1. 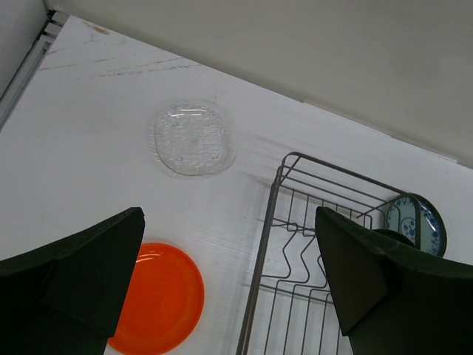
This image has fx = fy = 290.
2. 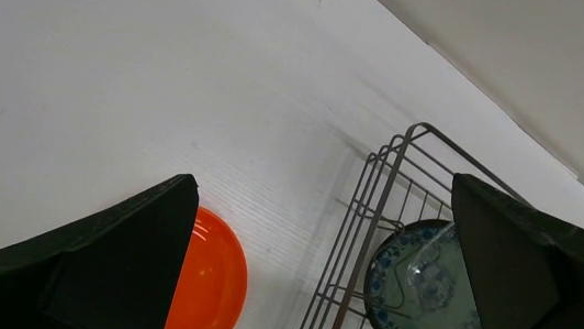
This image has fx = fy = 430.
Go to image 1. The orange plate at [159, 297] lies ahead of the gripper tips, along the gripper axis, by 5.1 centimeters.
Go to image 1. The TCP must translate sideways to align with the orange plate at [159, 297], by 10.9 centimeters to the left.
